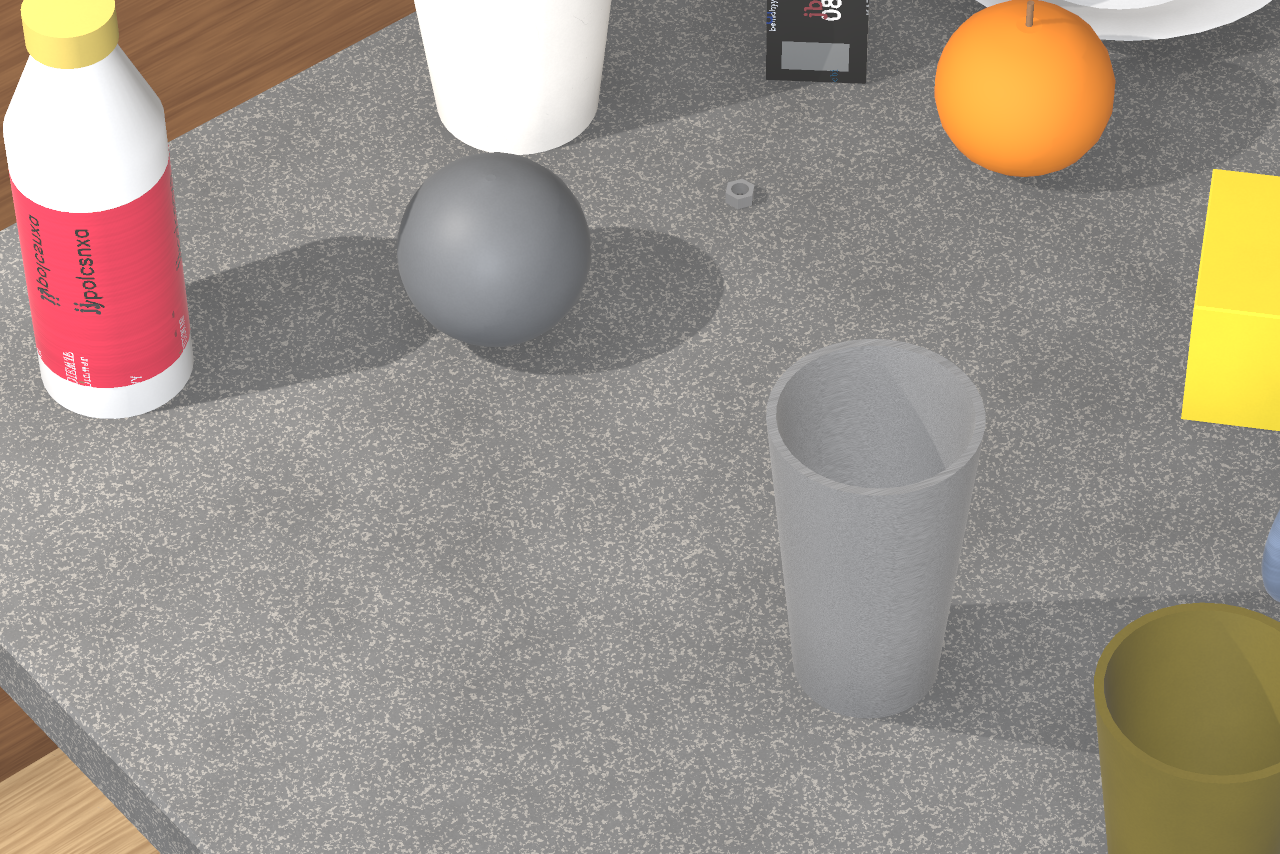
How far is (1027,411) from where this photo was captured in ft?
4.80

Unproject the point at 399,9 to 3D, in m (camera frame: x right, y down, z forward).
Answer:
(-0.116, -0.201, 2.070)

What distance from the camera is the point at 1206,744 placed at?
1.32 metres

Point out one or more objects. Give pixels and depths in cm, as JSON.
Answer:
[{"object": "nut", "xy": [740, 188], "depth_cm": 153.9}, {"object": "ball", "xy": [494, 249], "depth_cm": 143.9}]

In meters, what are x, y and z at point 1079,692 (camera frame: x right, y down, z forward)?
(0.141, 0.085, 1.375)

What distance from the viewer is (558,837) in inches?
52.59

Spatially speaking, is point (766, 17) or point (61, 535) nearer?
point (61, 535)

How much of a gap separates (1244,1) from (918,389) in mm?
326

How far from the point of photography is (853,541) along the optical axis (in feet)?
4.26

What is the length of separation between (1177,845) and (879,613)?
0.12m

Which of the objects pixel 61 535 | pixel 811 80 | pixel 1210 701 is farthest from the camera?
pixel 811 80

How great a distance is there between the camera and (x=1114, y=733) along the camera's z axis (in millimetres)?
1251

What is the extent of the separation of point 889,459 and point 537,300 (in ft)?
0.52

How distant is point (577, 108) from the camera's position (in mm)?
1550

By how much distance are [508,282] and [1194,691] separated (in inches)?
11.19

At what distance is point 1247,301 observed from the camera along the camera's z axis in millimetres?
1422

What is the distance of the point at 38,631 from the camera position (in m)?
1.40

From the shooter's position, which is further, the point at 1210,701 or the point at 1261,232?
the point at 1261,232
